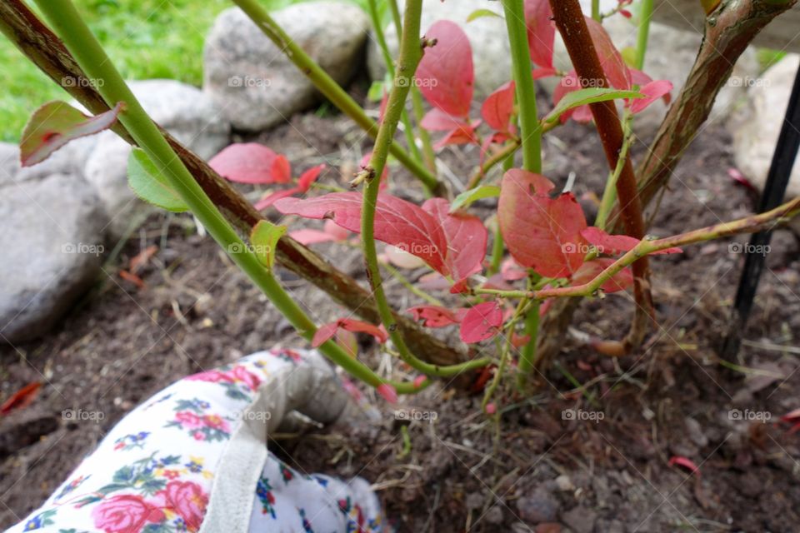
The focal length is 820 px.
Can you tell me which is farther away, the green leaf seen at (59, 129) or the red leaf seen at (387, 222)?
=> The red leaf
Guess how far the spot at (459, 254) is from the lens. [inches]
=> About 11.2 inches
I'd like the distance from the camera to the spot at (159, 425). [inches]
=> About 12.6 inches
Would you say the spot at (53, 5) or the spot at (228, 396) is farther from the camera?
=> The spot at (228, 396)
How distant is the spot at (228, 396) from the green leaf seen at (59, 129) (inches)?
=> About 6.8 inches
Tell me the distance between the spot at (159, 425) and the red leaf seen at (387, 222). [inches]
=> About 5.3 inches
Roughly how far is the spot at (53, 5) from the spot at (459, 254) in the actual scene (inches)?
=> About 5.8 inches
